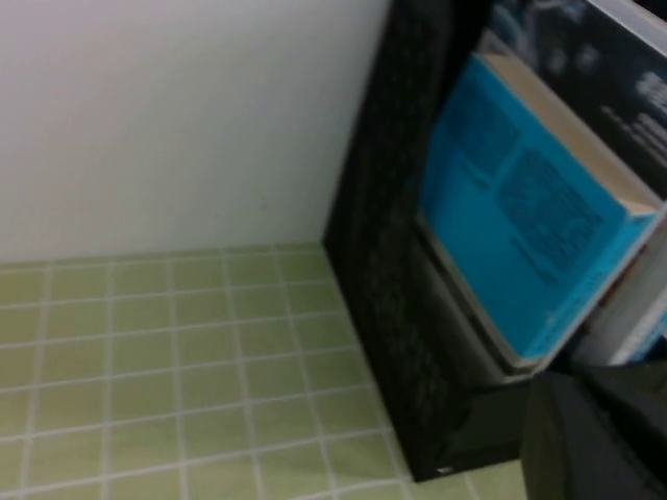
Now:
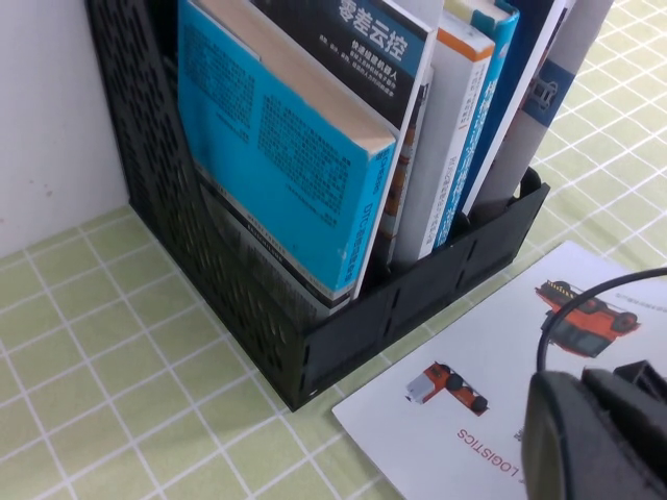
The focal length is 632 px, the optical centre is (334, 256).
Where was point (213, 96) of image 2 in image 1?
[463, 145]
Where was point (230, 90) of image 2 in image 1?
[486, 140]
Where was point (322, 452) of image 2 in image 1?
out of view
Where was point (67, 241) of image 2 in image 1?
[258, 253]
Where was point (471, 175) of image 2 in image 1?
out of view
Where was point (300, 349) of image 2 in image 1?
[461, 410]
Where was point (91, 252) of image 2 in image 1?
[275, 270]
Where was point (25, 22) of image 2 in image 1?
[320, 47]
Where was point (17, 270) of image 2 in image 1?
[209, 260]
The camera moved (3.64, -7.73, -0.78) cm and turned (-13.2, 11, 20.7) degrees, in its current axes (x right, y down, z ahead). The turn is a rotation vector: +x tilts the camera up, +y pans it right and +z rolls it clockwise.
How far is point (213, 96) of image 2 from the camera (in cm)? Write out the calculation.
Same point in image 1: (463, 145)
Lens distortion: small
Without the rotation = (463, 145) rotated by (13.2, -11, -20.7) degrees = (270, -28)
Parallax in y = -28 − 96 = -124 px
Pixels from centre = -28 − 256 = -284 px
Depth = (focal length × move down − pixels from centre × move ahead) / parallax = (632 × (-7.73) − (-284) × (-0.78)) / (-124) = (-4885.36 − 221.52) / (-124) = -5106.88 / (-124) = 41.2 cm
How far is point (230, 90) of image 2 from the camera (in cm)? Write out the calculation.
Same point in image 1: (486, 140)
Lens distortion: small
Without the rotation = (486, 140) rotated by (13.2, -11, -20.7) degrees = (290, -41)
Parallax in y = -41 − 90 = -131 px
Pixels from centre = -41 − 256 = -297 px
Depth = (focal length × move down − pixels from centre × move ahead) / parallax = (632 × (-7.73) − (-297) × (-0.78)) / (-131) = (-4885.36 − 231.66) / (-131) = -5117.02 / (-131) = 39.1 cm
